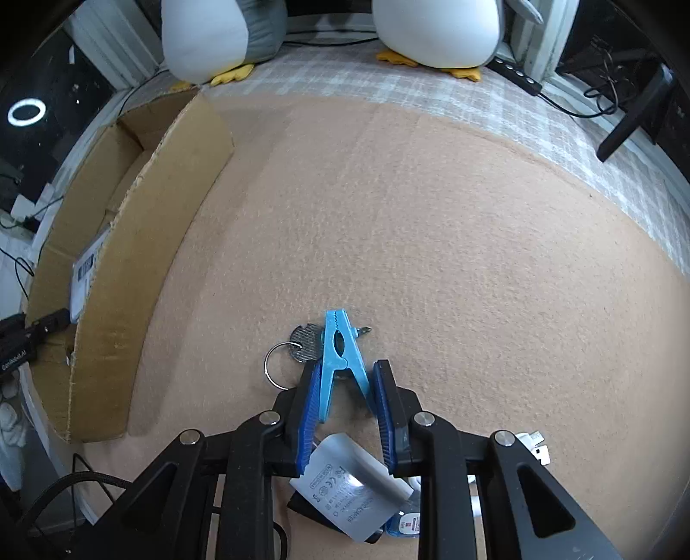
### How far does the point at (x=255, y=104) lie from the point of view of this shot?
About 19.1 cm

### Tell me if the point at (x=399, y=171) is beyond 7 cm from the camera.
Yes

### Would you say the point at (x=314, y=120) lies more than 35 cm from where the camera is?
No

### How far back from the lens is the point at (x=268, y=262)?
About 15.0 cm

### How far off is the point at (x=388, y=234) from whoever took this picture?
About 14.4 cm

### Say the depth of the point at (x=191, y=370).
About 14.3 cm

